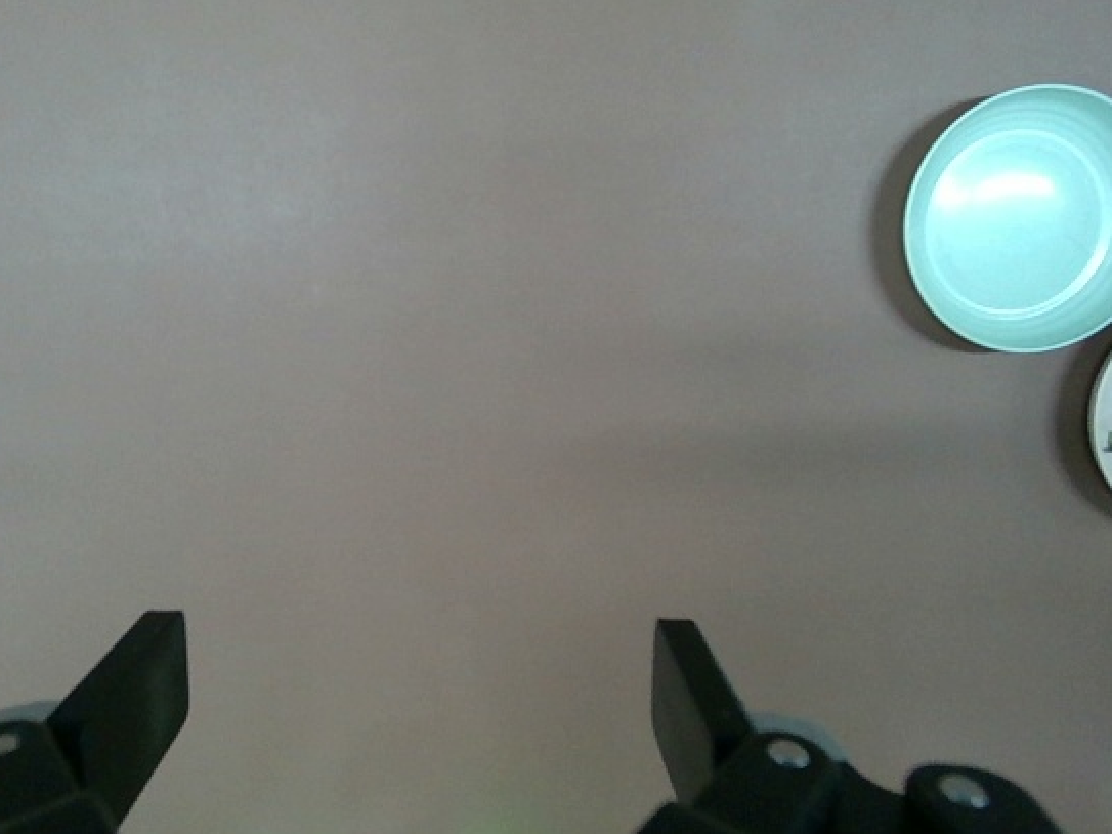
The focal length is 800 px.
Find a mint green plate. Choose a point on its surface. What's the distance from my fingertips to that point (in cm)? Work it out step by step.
Where the fingertips would meet: at (421, 657), depth ≈ 16.4 cm
Mint green plate: at (1012, 220), depth ≈ 60.5 cm
Ahead = object depth - fingertip depth = 60.5 - 16.4 = 44.1 cm
Right of the fingertips ≈ 42.7 cm
Down from the fingertips ≈ -16.8 cm
Total distance = √(ahead² + right² + down²) = √(44.1² + 42.7² + (-16.8)²) = 63.6 cm
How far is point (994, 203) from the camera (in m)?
0.603
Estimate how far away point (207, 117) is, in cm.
60.7
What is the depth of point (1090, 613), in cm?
65.6
